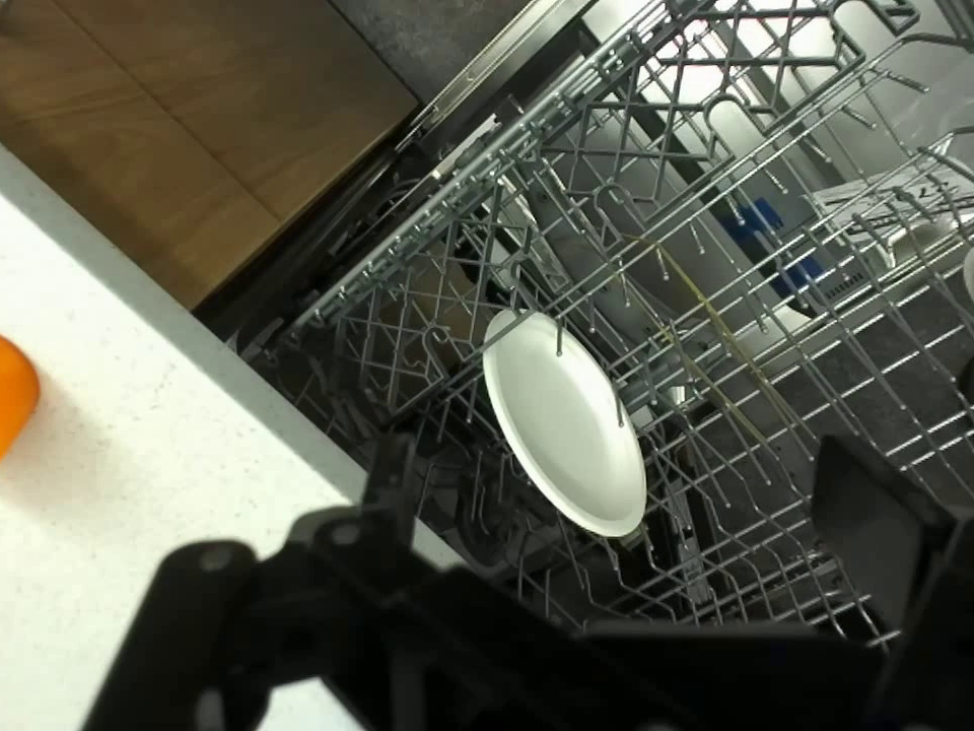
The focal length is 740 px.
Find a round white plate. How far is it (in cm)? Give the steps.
Pixel: (576, 450)
Opposite edges: (514, 327), (623, 535)
Size in pixels = sqrt((623 - 514)^2 + (535 - 327)^2) = 235 px
True size ≈ 16.1 cm
Distance from the camera = focal length * true size / size in pixels = 740 * 16.1 / 235 = 50.7 cm
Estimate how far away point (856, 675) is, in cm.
8.7
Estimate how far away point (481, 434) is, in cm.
67.9
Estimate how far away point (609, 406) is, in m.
0.573
